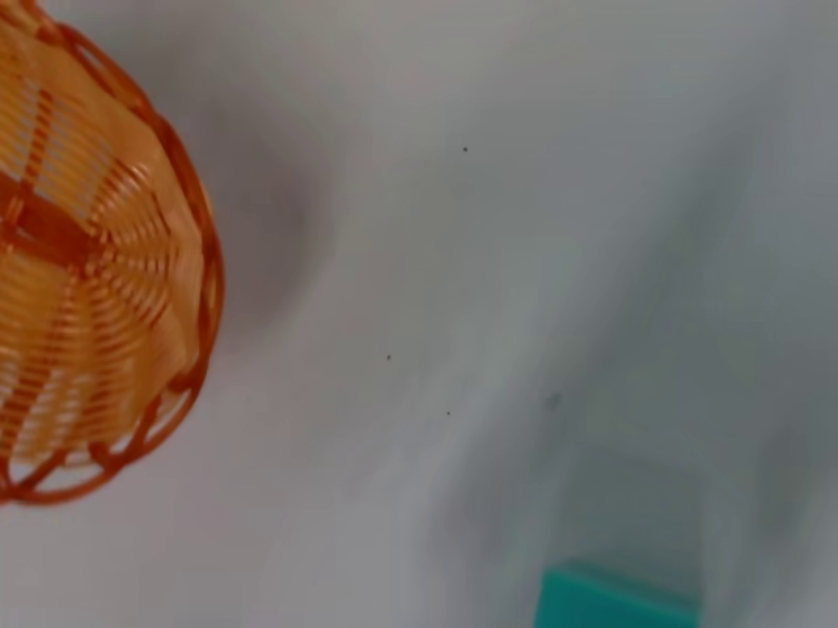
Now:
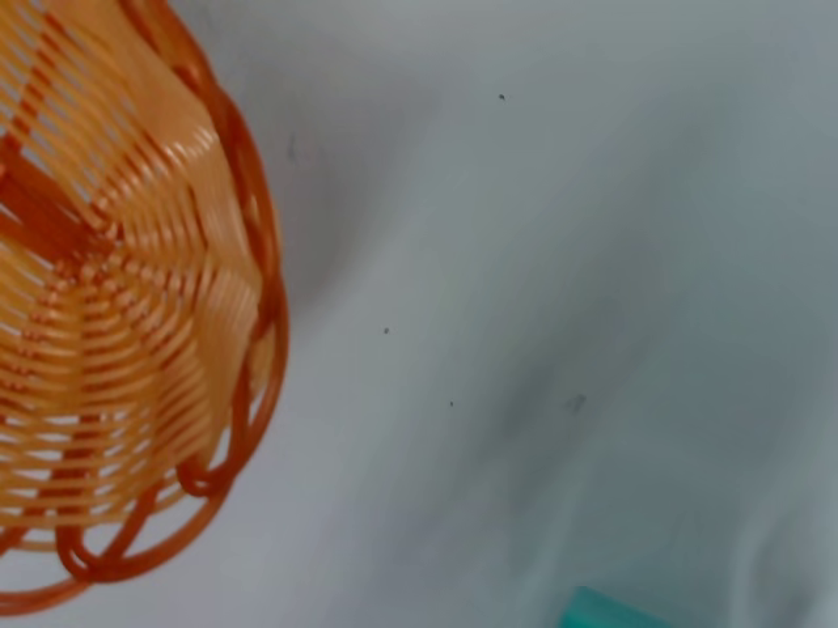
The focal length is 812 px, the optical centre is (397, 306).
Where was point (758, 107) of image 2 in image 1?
[631, 101]
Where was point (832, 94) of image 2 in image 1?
[691, 82]
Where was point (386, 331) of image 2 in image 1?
[353, 319]
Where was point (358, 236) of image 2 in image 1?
[321, 244]
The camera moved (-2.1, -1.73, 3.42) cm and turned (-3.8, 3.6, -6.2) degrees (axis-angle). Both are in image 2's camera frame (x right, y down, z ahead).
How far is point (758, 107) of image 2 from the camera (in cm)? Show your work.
In image 1: (631, 101)
Lens distortion: small
With the camera's turn undone = (631, 101) rotated by (3.8, -3.6, 6.2) degrees = (604, 71)
Shift in x = 604 - 758 = -154 px
Pixels from centre = 604 - 397 = 207 px
Depth = (focal length * move right - pixels from centre * move ahead) / shift = (812 * (-2.1) - 207 * 3.42) / (-154) = (-1705.2 - 707.94) / (-154) = -2413.14 / (-154) = 15.7 cm
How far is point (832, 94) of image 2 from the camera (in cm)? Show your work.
In image 1: (691, 82)
Lens distortion: small
With the camera's turn undone = (691, 82) rotated by (3.8, -3.6, 6.2) degrees = (665, 59)
Shift in x = 665 - 832 = -167 px
Pixels from centre = 665 - 397 = 268 px
Depth = (focal length * move right - pixels from centre * move ahead) / shift = (812 * (-2.1) - 268 * 3.42) / (-167) = (-1705.2 - 916.56) / (-167) = -2621.76 / (-167) = 15.7 cm
